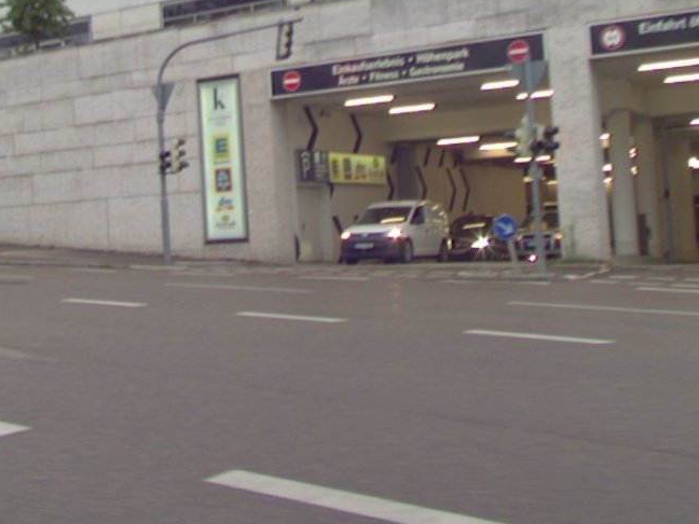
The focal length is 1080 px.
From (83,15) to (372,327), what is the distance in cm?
2974

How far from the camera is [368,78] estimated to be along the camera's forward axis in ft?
91.9

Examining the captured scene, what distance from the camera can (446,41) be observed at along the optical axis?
27.2 metres

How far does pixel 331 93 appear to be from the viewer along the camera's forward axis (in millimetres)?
29580

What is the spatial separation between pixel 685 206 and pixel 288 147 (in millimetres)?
17462

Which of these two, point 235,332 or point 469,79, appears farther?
point 469,79

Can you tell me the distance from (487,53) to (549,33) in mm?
1546

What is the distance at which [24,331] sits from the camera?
10.5m

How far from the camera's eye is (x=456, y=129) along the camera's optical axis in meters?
36.1

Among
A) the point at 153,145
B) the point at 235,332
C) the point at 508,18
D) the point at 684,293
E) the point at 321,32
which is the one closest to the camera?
the point at 235,332

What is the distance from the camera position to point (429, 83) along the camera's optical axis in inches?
1136

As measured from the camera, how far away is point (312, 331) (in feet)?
34.7

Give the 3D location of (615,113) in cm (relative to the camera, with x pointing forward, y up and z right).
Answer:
(3077, 401, 723)

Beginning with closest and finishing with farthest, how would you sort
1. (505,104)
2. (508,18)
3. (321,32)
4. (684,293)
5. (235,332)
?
(235,332)
(684,293)
(508,18)
(321,32)
(505,104)

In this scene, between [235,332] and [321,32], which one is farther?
[321,32]

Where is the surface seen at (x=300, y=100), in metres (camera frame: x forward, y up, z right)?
(30.39, 4.45, -1.43)

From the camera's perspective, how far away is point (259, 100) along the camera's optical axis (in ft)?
96.5

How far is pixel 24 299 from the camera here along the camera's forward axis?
560 inches

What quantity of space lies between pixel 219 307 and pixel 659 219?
23887 millimetres

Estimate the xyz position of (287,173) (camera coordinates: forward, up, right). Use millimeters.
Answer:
(30098, 2419, -1769)

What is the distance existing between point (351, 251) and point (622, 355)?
65.0 ft

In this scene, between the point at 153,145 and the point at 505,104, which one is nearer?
the point at 153,145

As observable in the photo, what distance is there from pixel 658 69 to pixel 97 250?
1654cm
